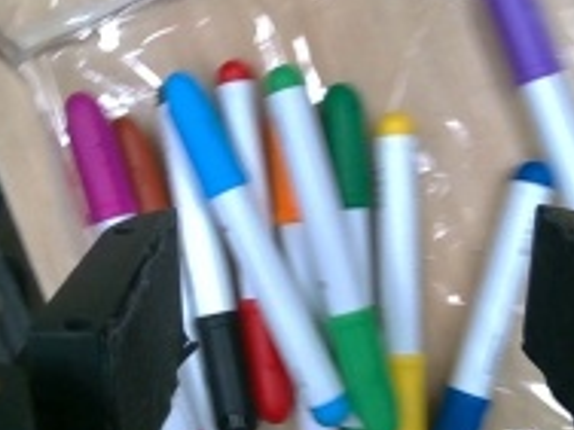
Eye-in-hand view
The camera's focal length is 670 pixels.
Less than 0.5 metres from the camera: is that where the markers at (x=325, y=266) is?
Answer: yep
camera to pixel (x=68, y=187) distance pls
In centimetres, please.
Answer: around 25.9 centimetres
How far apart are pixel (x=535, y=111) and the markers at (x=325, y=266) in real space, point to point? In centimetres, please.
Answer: around 9.9 centimetres
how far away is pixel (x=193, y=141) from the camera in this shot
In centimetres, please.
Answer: around 24.0 centimetres
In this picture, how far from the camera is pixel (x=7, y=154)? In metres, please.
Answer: around 0.261 metres
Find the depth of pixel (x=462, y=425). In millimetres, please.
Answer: around 237 millimetres
